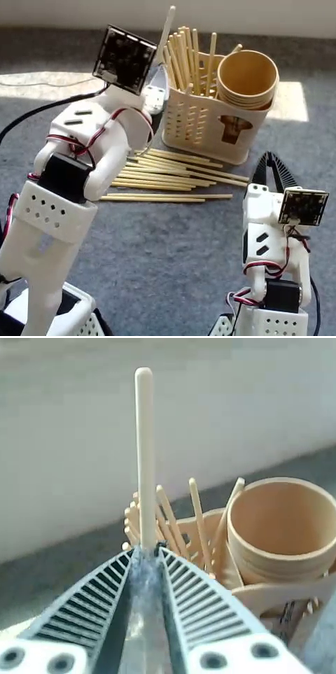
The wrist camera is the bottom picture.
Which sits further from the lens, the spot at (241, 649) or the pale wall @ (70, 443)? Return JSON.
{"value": "pale wall @ (70, 443)"}
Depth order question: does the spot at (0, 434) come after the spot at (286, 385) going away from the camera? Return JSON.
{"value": false}
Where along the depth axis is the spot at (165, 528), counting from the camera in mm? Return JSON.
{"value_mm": 259}
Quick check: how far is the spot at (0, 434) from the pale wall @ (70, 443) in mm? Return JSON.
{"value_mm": 79}
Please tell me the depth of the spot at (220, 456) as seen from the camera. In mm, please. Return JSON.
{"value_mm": 516}
